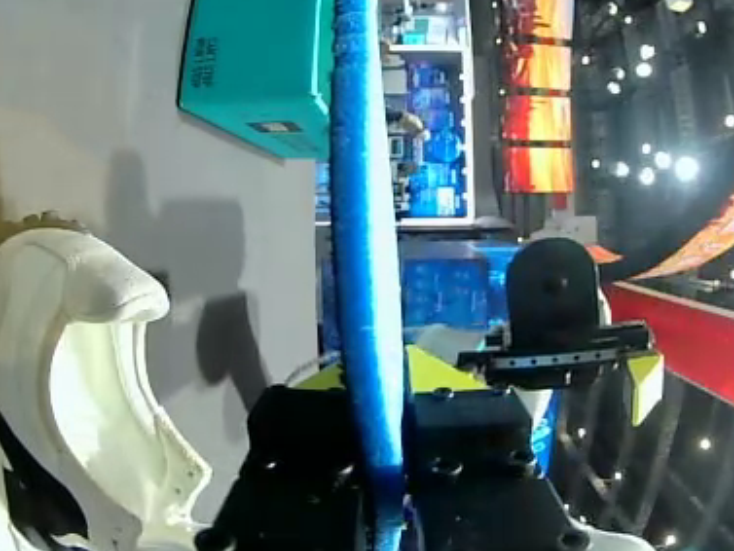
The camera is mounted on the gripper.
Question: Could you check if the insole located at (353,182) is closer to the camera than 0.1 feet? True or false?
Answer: False

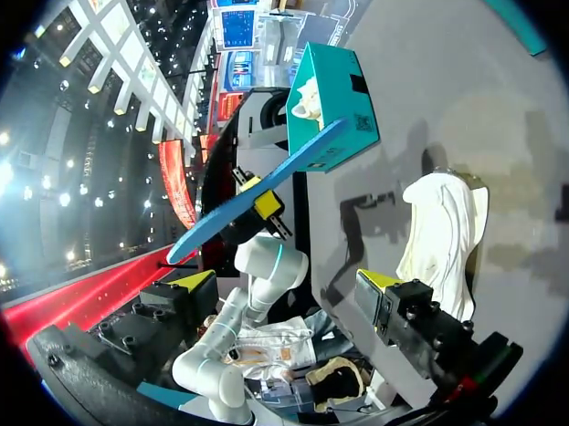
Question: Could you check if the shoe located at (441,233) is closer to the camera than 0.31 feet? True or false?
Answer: False

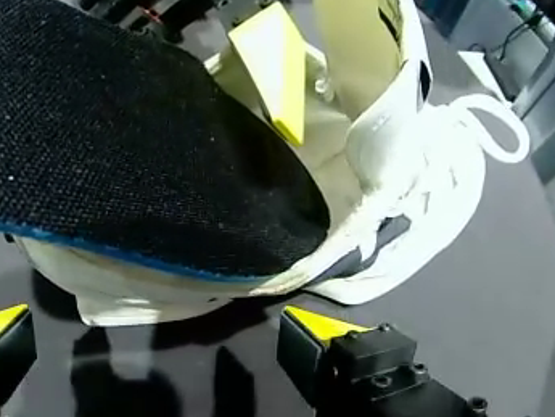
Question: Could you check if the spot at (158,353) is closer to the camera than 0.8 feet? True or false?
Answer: True

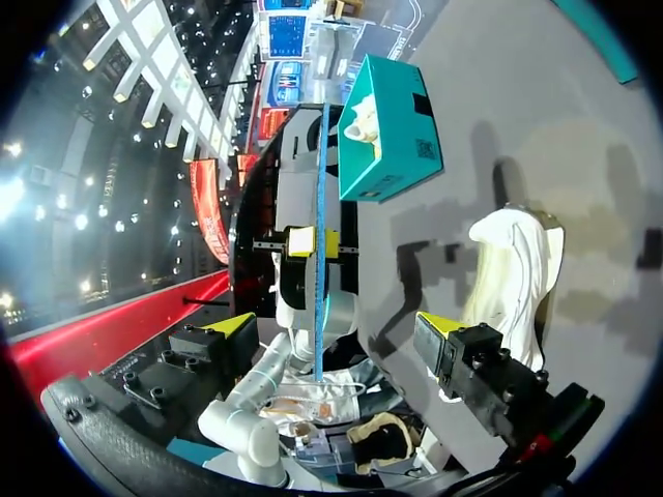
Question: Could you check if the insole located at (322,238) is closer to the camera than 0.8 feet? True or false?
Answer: True

